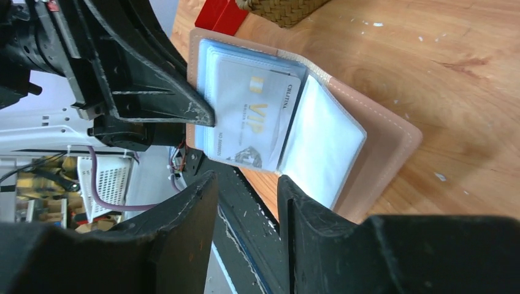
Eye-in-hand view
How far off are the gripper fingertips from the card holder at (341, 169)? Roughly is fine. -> 52 millimetres
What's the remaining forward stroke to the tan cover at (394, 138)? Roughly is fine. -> 5 millimetres
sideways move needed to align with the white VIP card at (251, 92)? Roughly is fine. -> right by 2 millimetres
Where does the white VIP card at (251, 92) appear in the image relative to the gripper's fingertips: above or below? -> above
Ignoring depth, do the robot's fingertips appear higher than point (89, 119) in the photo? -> no
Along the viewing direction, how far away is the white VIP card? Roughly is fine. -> 175 millimetres
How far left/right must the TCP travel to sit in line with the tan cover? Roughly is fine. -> right by 75 millimetres
